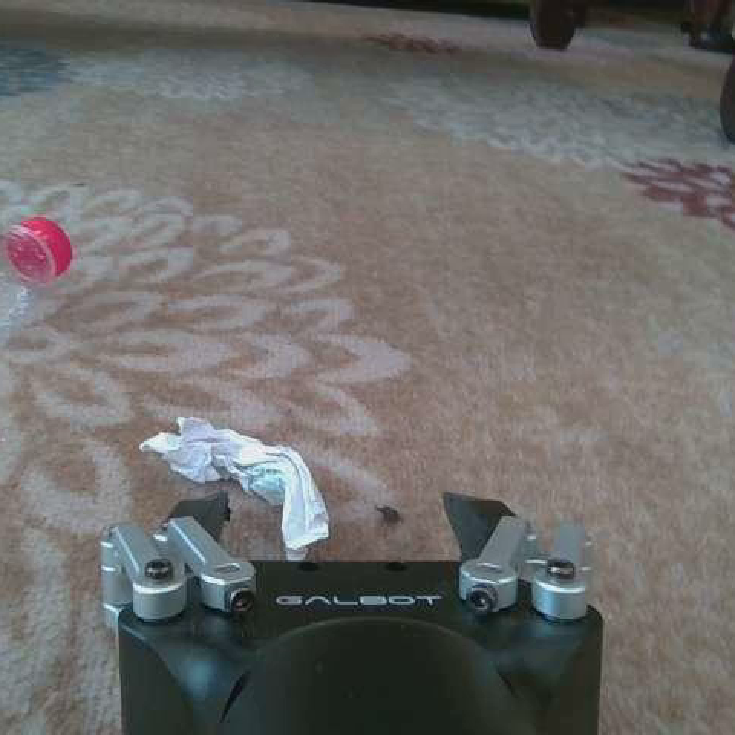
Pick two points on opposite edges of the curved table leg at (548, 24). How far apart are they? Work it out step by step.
Real size: about 9.2 cm
Endpoints: (530, 24), (576, 24)
Size in the image = 576 - 530 = 46 px
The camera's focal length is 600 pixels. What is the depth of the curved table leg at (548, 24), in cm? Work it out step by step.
Distance from the camera = focal length * real size / size in the image = 600 * 9.2 / 46 = 120.0 cm
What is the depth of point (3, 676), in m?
0.170
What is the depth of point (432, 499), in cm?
23.7
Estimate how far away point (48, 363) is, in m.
0.285
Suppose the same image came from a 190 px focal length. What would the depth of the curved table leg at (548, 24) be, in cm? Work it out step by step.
Distance from the camera = focal length * real size / size in the image = 190 * 9.2 / 46 = 38.0 cm
